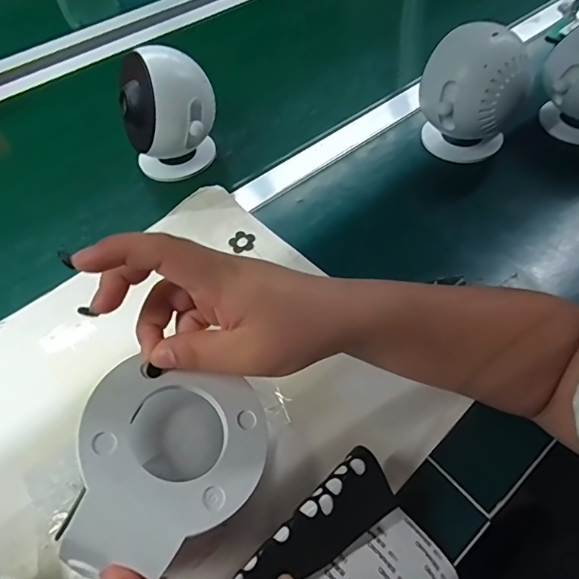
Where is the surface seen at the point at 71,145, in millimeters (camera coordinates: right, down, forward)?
(-417, -277, 914)

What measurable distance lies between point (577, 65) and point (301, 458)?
0.48 meters

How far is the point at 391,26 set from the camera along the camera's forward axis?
126.7cm

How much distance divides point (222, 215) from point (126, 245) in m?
0.30

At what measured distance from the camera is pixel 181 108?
48.4 cm

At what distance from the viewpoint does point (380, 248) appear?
45.9 centimetres

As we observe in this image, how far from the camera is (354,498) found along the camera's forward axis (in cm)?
28.2

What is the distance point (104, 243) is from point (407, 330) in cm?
16.3

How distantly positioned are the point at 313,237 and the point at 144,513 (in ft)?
1.03

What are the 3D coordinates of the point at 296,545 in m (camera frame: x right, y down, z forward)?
(0.004, 0.131, 0.253)

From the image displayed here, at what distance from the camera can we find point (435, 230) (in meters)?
0.48

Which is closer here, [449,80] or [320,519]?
[320,519]

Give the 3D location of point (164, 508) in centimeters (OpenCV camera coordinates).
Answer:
(-5.7, 10.0, 22.6)

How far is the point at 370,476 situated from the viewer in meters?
0.29

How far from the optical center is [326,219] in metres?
0.49

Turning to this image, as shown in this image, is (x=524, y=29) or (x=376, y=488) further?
(x=524, y=29)

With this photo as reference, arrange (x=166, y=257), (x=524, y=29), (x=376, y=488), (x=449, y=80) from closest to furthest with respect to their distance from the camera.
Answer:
1. (x=166, y=257)
2. (x=376, y=488)
3. (x=449, y=80)
4. (x=524, y=29)

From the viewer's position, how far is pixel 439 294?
291 millimetres

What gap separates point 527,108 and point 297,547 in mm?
553

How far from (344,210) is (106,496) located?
0.35m

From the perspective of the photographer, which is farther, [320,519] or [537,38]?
[537,38]

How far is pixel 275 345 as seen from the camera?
0.23 m

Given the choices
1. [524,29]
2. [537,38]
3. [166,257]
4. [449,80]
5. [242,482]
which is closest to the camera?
[166,257]
